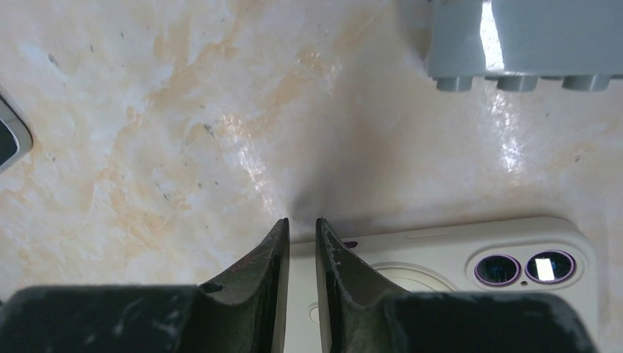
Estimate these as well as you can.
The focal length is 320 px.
Q1. Give me the range from the camera to the phone at pixel (499,268).
a) 9 in
b) 3 in
c) 5 in
A1. c

Q2. Report the depth value at the spot at pixel (83,85).
a) 4 in
b) 6 in
A2. b

Q3. What's the camera's distance to the spot at pixel (547,229)?
a) 20 in
b) 10 in
c) 5 in
d) 41 in
A3. c

